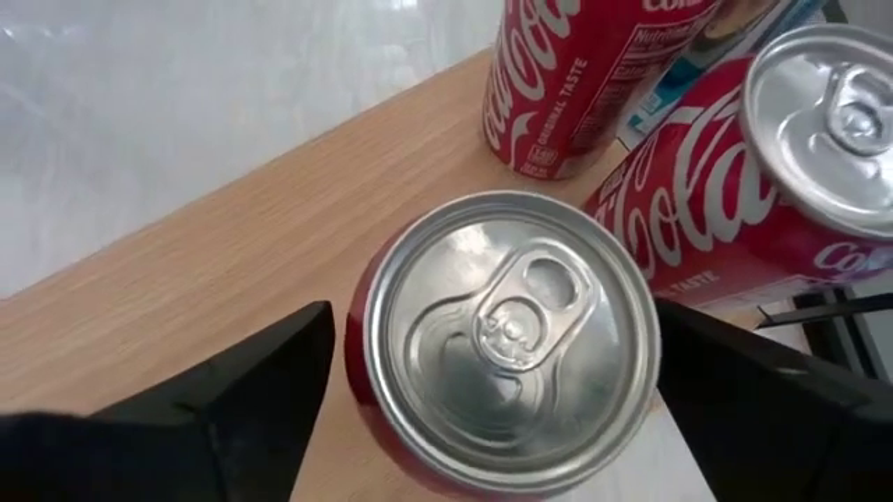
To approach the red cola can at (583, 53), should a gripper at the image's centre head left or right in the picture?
Right.
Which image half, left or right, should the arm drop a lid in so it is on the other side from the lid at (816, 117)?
Left.
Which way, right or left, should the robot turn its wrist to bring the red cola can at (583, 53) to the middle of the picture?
Right.
